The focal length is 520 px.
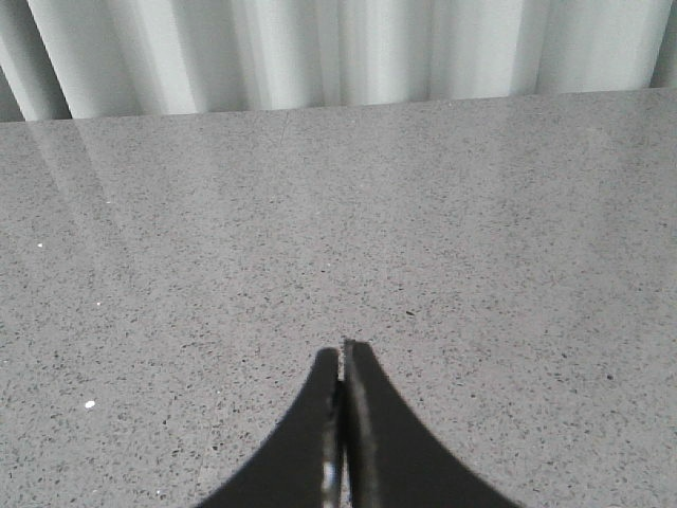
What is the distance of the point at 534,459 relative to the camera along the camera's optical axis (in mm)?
277

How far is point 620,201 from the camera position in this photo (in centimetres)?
45.4

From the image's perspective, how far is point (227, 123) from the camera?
2.054 feet

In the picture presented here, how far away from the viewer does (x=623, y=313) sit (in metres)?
0.353

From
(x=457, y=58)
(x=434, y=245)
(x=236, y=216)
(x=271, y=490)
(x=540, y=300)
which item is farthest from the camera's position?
(x=457, y=58)

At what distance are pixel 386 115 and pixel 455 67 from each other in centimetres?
11.3

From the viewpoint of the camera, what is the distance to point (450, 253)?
41.3 centimetres

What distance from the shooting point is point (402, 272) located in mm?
398

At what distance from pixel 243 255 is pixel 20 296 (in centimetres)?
17.0

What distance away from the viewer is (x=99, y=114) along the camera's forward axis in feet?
2.218

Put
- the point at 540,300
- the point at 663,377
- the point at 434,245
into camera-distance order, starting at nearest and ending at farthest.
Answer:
the point at 663,377, the point at 540,300, the point at 434,245

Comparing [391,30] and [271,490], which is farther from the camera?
[391,30]

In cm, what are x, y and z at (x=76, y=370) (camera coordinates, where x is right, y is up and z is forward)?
(-16.8, -8.4, 34.3)

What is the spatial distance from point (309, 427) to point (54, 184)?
0.540m

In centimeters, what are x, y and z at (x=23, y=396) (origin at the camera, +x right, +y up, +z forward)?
(-19.5, -9.7, 32.9)

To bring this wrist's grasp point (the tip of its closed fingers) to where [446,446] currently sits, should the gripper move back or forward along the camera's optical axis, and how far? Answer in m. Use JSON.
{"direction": "forward", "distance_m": 0.170}

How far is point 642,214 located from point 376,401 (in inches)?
17.05

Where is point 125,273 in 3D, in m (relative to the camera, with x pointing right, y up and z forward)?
(-0.167, -0.025, 0.416)

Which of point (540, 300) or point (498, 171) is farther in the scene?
point (498, 171)

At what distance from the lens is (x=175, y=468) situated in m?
0.285

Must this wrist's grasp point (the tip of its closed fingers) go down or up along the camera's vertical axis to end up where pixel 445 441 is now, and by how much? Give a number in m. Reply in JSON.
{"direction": "down", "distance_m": 0.078}

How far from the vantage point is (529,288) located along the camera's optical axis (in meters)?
0.377

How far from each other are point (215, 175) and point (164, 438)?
0.294 metres

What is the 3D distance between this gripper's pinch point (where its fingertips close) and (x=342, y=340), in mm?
235

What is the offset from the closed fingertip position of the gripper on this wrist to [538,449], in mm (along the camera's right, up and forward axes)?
(106, -79, 165)

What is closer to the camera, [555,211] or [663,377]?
[663,377]

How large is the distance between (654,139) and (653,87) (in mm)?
165
